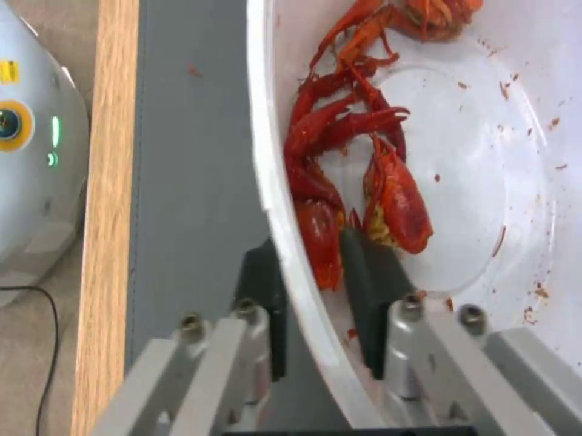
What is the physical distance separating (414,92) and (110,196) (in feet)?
0.627

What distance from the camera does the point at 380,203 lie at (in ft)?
0.550

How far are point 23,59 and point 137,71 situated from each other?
74.6cm

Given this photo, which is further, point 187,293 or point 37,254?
point 37,254

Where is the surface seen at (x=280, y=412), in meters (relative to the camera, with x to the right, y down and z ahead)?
(-0.008, 0.084, 0.170)

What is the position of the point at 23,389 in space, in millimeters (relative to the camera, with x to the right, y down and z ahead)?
(-781, 369, 844)

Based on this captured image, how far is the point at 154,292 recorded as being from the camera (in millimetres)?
165

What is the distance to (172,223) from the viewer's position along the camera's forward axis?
0.171 meters

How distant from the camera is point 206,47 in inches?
7.36

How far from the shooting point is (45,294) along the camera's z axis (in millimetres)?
865

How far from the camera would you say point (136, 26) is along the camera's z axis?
0.181m

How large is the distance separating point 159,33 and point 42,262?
0.899 meters

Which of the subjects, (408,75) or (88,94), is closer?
(408,75)

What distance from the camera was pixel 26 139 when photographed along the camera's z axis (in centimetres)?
65.7

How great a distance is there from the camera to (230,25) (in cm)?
19.2

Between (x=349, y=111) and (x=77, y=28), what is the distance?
3.571 ft

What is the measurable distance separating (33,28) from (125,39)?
104.7 centimetres

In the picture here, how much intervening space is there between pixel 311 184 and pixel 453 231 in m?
0.100

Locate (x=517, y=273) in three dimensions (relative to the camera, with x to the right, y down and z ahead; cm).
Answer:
(14.4, 2.6, 18.9)

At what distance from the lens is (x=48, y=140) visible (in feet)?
2.307

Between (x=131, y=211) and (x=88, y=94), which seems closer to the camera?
(x=131, y=211)
